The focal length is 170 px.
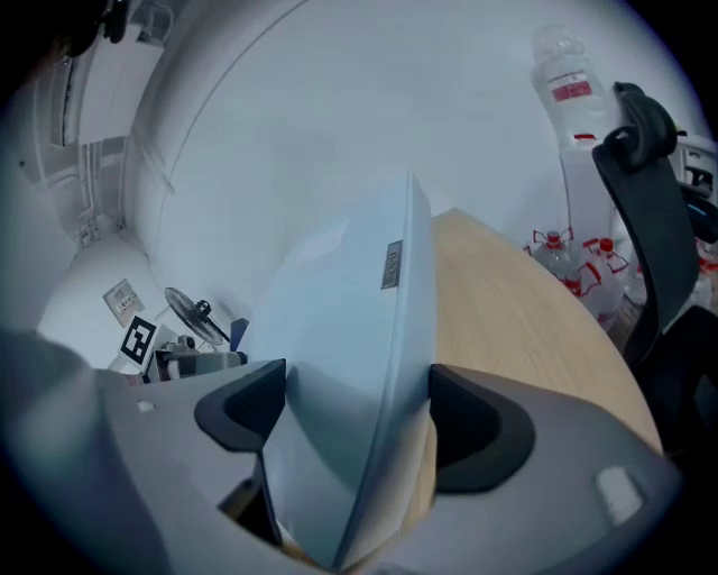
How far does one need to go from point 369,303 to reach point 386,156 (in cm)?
85.9

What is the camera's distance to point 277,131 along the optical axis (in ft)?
2.29

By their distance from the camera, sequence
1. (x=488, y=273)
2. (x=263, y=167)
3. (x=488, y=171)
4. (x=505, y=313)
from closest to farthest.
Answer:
1. (x=505, y=313)
2. (x=488, y=273)
3. (x=488, y=171)
4. (x=263, y=167)

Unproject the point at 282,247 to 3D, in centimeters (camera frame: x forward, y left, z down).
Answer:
(107.3, 49.0, -23.1)

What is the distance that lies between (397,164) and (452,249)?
51.6cm

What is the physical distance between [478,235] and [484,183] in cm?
44.3

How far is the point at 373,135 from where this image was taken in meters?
0.64

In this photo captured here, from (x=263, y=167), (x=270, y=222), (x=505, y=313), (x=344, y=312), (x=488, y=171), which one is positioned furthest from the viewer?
(x=270, y=222)

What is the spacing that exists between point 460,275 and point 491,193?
0.65 metres

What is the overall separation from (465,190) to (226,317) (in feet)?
8.25

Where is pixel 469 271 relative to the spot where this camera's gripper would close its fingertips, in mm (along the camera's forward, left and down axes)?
(250, -274, -79)

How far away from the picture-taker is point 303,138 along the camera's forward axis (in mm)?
704

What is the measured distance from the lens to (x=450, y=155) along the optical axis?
2.010ft

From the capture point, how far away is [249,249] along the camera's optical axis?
1.14 meters

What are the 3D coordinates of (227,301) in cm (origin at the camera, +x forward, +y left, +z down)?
(157.9, 138.5, 20.8)

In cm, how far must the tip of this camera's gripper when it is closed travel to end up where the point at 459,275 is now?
36.7

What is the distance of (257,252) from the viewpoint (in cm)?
114.0

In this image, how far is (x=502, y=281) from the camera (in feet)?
0.91

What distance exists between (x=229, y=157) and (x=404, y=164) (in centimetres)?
108.3

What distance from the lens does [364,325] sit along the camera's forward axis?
0.08 m

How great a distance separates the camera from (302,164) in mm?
777

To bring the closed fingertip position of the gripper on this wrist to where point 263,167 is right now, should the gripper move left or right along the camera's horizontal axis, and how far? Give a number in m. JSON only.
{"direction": "left", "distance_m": 0.535}

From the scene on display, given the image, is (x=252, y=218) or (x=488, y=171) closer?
(x=488, y=171)

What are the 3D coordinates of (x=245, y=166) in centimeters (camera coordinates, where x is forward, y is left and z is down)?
(82.4, 68.4, -71.5)

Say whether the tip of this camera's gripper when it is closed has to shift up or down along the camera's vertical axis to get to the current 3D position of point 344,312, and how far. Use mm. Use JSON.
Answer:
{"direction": "up", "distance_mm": 37}

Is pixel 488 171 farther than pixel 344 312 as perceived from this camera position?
Yes
